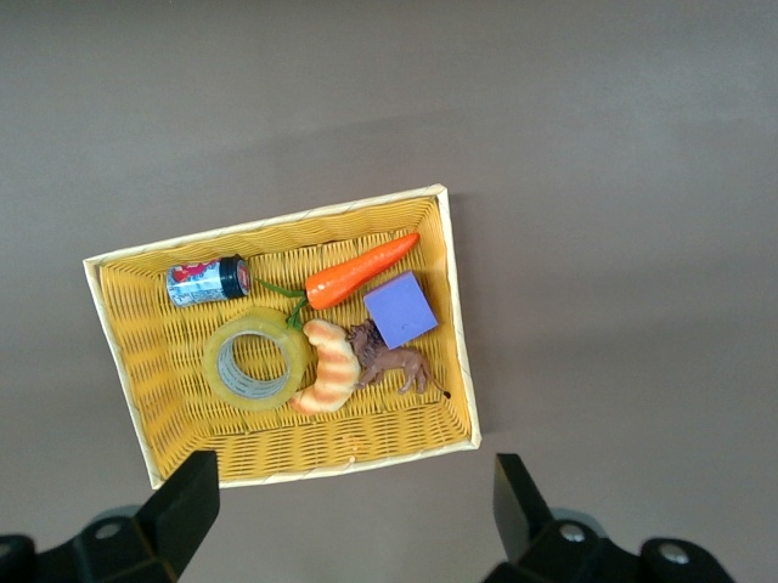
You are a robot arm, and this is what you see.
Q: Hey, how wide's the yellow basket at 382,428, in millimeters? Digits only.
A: 385
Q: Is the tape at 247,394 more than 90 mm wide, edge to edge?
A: yes
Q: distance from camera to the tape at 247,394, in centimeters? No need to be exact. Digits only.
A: 54
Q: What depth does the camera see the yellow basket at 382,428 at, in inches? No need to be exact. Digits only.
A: 22
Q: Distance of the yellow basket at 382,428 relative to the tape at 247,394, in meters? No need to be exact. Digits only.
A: 0.16
